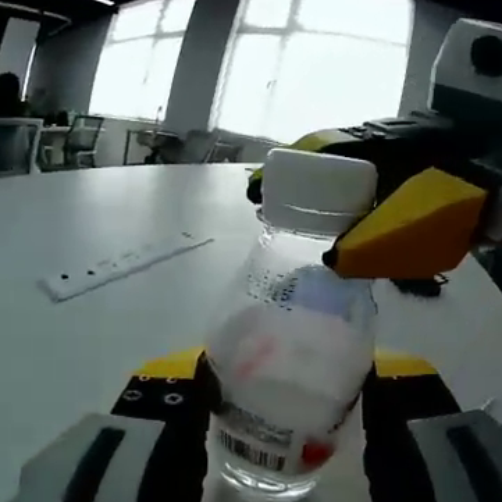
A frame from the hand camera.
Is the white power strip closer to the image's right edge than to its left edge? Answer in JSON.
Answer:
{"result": "no"}
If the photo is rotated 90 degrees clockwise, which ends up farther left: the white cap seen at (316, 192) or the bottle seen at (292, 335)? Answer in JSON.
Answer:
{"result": "the bottle"}
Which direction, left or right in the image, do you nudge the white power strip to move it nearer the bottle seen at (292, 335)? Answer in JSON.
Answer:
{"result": "right"}
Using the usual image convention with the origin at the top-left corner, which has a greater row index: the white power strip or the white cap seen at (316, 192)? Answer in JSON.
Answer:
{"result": "the white power strip"}
